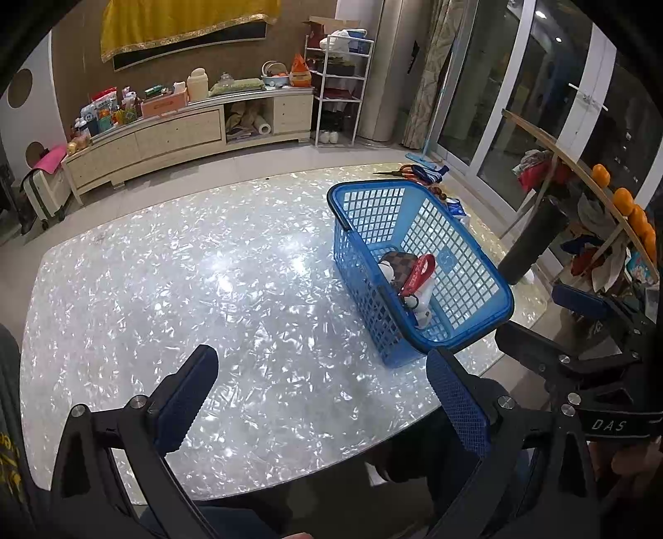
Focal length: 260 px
3D dist the point at (298, 293) to the pearly mosaic-topped table at (199, 290): 16.6 centimetres
the point at (298, 293) depth (from camera): 40.2 centimetres
proximity winner the pearly mosaic-topped table at (199, 290) vs the point at (164, 112): the pearly mosaic-topped table at (199, 290)
nearest pick (the point at (344, 97), the point at (471, 318)): the point at (471, 318)
